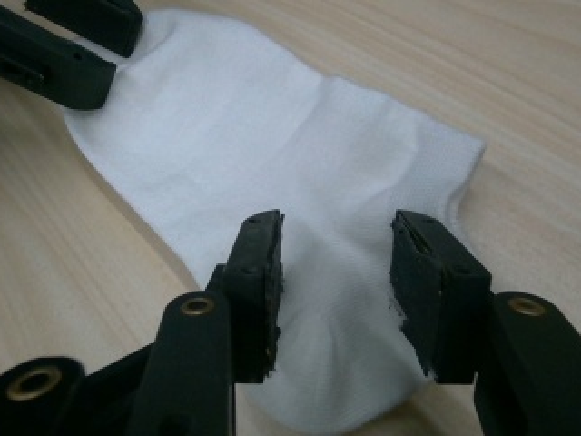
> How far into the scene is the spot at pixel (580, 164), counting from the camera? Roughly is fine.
5 inches.
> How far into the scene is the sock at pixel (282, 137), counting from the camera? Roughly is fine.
5 inches.
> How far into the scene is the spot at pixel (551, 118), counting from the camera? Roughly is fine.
5 inches.
